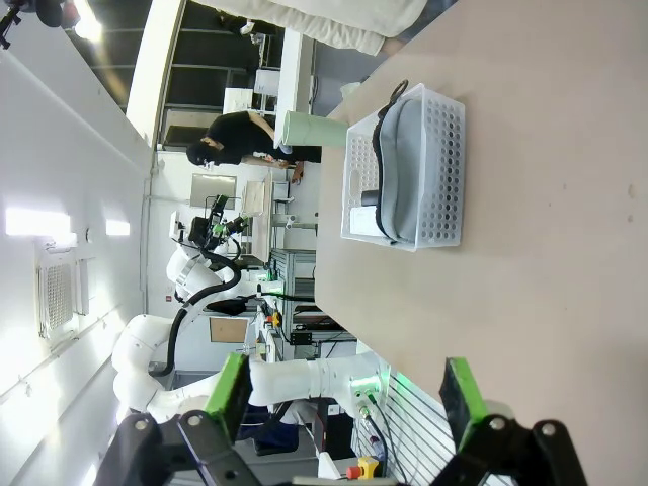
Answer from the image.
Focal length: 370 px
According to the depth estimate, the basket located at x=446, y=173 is 441 mm from the camera.
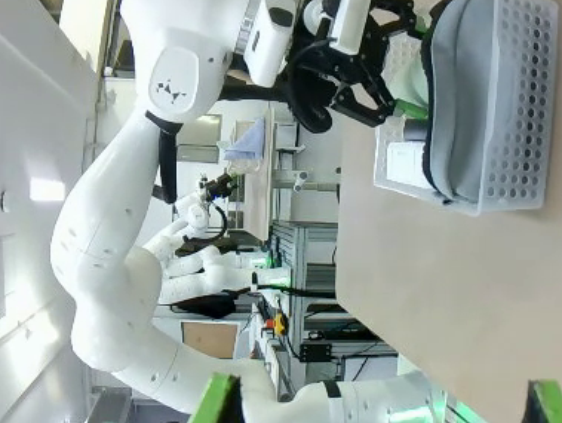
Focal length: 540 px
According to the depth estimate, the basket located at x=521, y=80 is 409 mm from the camera.
